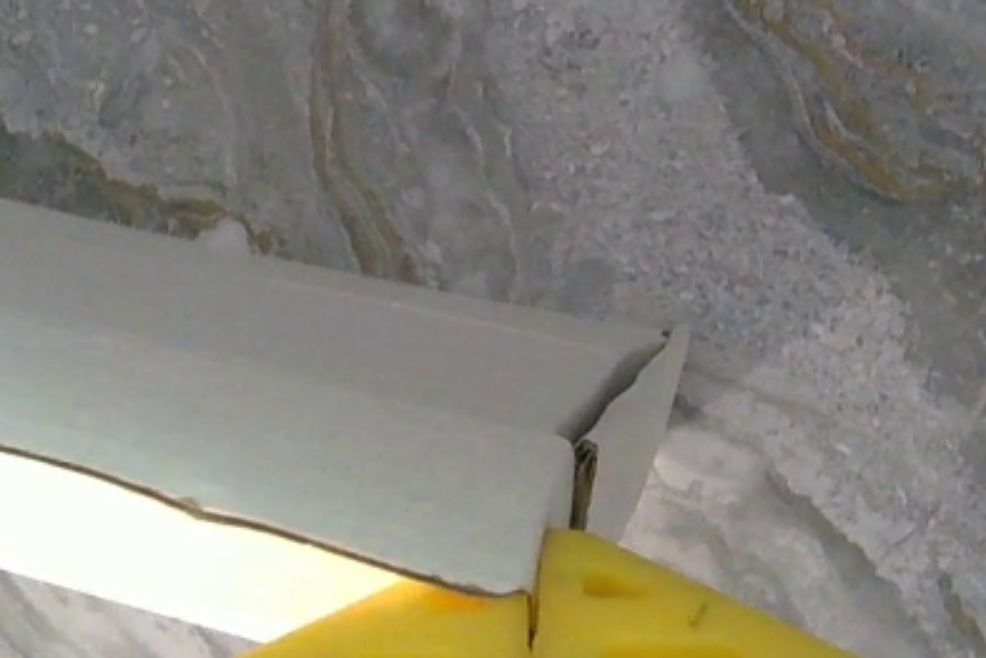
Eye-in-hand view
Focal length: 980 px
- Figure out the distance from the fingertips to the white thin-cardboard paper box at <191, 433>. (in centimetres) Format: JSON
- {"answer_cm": 4.0}
